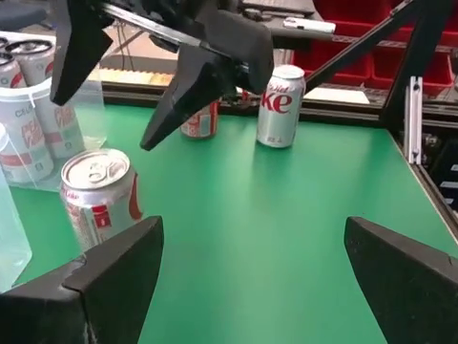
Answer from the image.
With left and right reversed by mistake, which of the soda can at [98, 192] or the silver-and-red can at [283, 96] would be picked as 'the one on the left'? the silver-and-red can
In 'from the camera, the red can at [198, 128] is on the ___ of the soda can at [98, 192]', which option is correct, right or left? right
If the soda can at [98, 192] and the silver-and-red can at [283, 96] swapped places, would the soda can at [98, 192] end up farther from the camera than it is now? yes
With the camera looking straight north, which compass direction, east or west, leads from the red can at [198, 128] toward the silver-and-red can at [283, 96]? east
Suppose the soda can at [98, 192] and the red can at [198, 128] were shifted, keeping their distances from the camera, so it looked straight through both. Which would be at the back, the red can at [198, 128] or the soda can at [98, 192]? the red can
